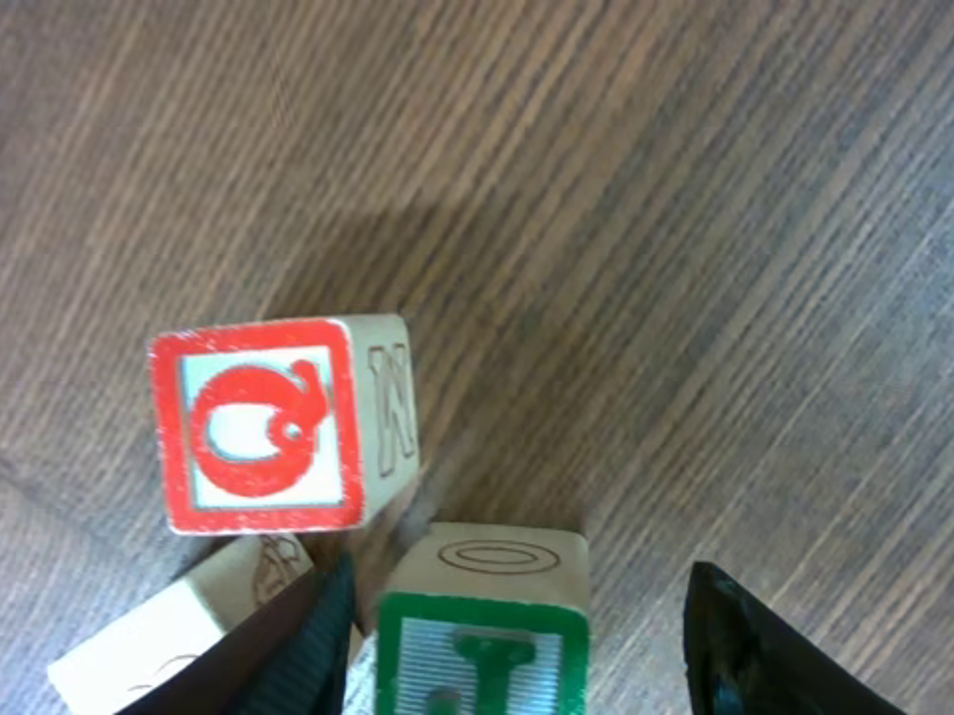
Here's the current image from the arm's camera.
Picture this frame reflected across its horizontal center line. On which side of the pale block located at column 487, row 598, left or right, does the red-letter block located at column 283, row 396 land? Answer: Left
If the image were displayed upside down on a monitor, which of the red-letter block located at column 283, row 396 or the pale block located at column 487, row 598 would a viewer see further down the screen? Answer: The red-letter block
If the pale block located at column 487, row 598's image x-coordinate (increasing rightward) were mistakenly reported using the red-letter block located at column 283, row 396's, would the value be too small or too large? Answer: Too small
